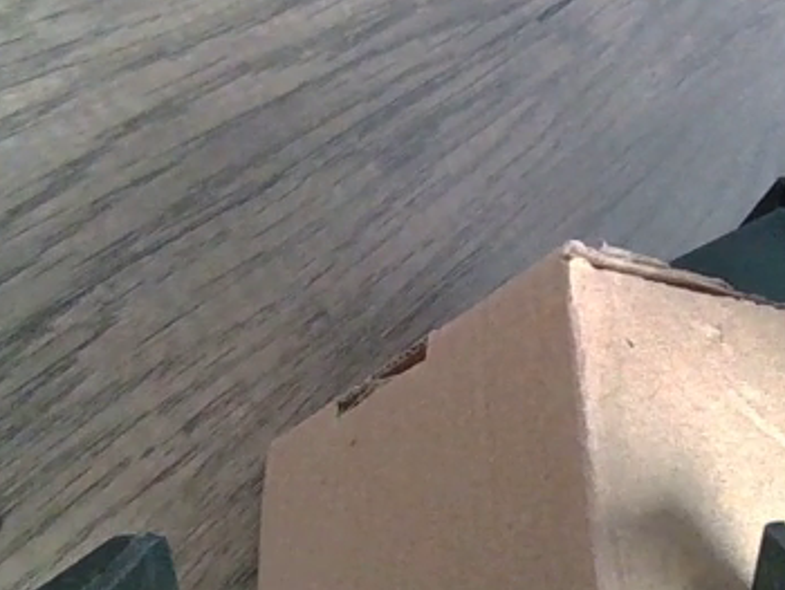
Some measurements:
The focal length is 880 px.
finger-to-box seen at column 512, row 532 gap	9 mm
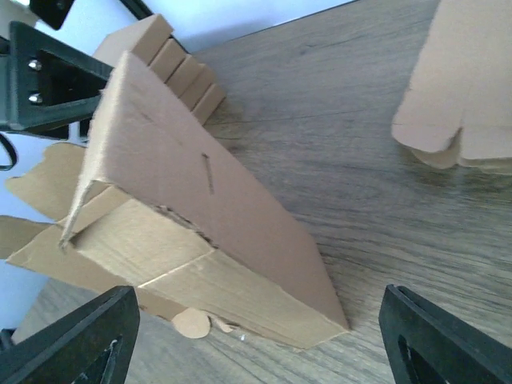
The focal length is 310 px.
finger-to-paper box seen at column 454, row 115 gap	285 mm
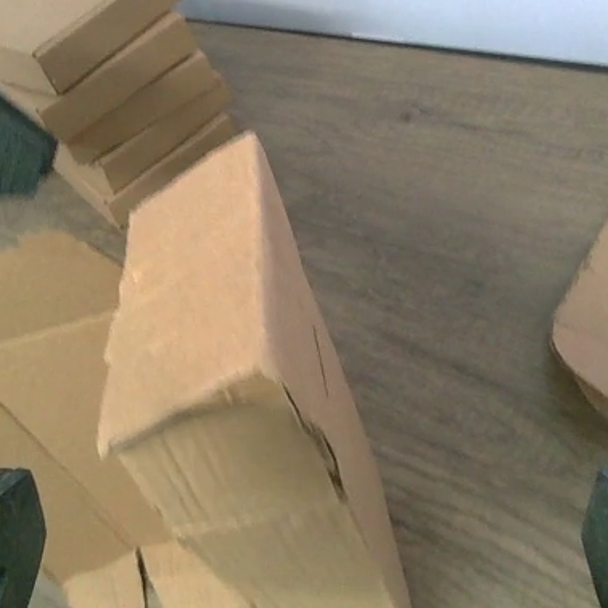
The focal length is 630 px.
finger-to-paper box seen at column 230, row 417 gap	36 mm
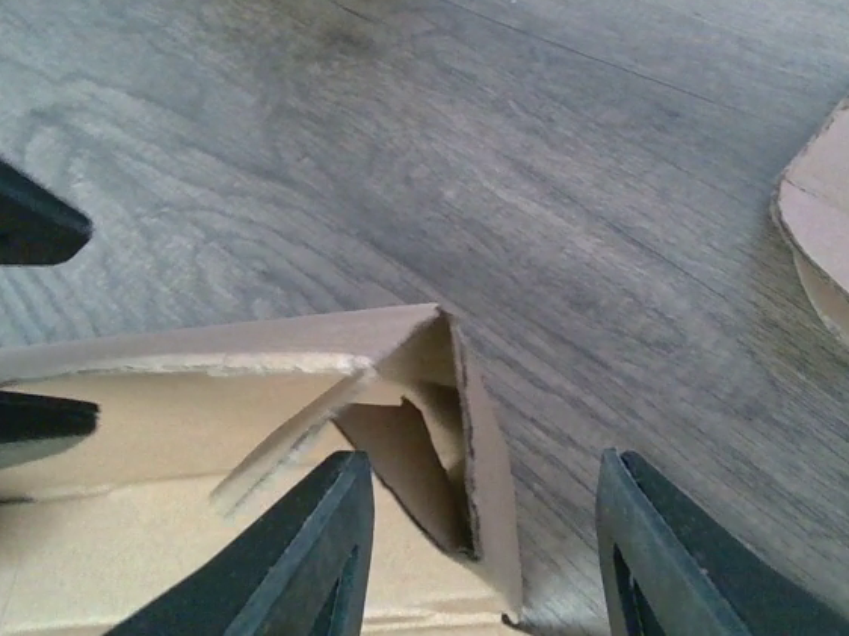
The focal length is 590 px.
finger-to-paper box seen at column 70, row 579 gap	195 mm
